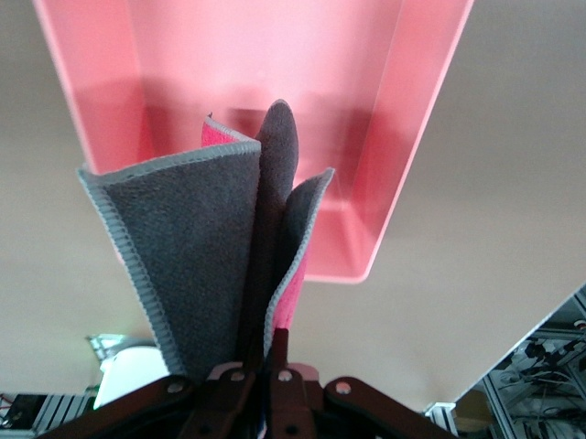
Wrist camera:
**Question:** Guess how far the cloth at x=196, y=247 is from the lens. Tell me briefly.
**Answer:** It's about 14.1 centimeters away.

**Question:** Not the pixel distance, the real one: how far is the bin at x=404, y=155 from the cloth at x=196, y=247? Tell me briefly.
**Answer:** ~18.9 centimeters

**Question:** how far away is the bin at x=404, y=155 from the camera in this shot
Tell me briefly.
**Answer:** Depth: 27.1 centimeters.

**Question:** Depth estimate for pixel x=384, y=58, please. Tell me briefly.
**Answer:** Somewhere near 31.1 centimeters.

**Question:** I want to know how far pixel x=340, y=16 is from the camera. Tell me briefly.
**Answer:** Roughly 28.8 centimeters.

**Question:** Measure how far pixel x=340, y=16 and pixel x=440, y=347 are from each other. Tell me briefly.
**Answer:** 59.1 centimeters or so.

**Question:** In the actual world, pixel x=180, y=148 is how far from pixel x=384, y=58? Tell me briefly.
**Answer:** Straight line: 21.7 centimeters.

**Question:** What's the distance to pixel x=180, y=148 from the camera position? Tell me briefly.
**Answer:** Close to 36.9 centimeters.

